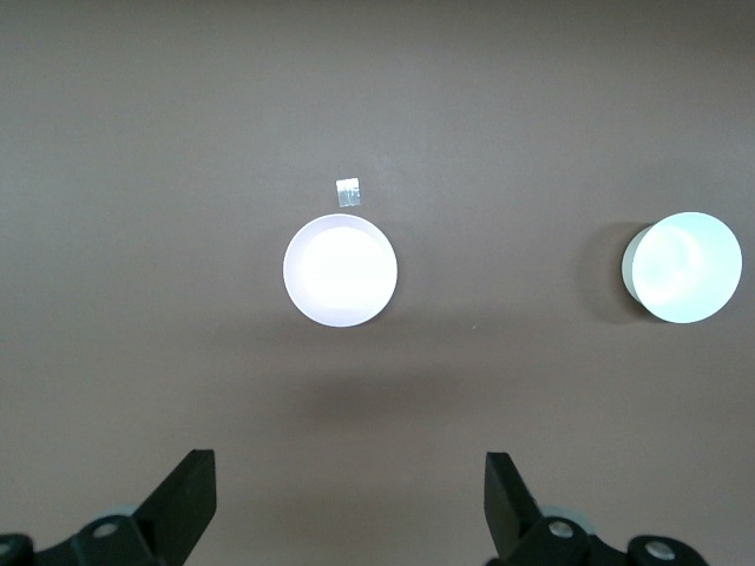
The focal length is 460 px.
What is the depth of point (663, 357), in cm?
54.3
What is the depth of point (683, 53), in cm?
48.9
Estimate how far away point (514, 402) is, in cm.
54.9
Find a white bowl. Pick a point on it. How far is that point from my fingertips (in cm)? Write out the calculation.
Where the fingertips would meet: pixel (352, 460), depth ≈ 16.4 cm
White bowl: pixel (683, 267), depth ≈ 51.1 cm
Ahead = object depth − fingertip depth = 51.1 − 16.4 = 34.7 cm
Right of the fingertips ≈ 35.1 cm
Down from the fingertips ≈ -8.6 cm
Distance = √(ahead² + right² + down²) = √(34.7² + 35.1² + (-8.6)²) = 50.1 cm
